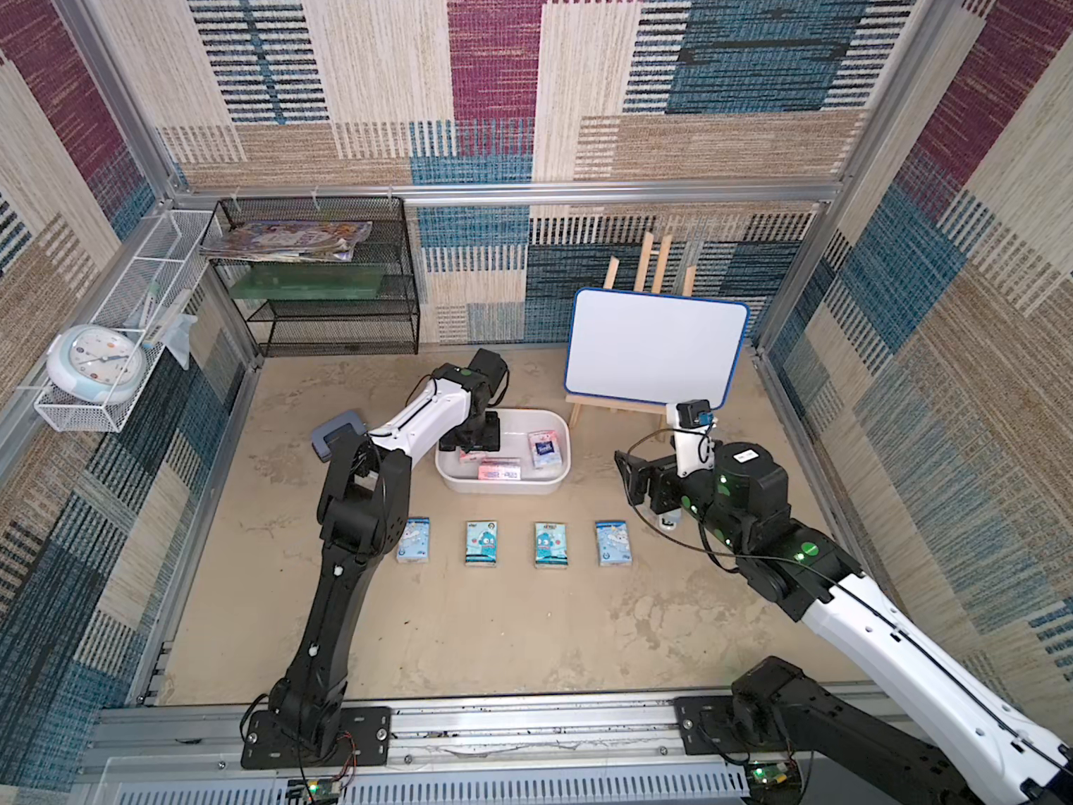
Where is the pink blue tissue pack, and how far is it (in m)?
(546, 451), 1.015 m
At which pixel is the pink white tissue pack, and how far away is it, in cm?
(487, 471), 92.7 cm
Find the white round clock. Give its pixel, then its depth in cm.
(100, 364), 68.6 cm
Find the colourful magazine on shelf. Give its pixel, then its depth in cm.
(308, 240), 87.2 cm
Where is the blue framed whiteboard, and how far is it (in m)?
(620, 344), 0.954 m
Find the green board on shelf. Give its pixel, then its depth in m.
(259, 280), 1.017 m
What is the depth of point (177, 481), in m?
0.967
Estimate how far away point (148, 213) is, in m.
0.907
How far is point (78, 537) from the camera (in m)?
0.741
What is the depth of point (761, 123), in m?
0.888
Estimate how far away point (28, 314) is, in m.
0.663
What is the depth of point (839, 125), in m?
0.894
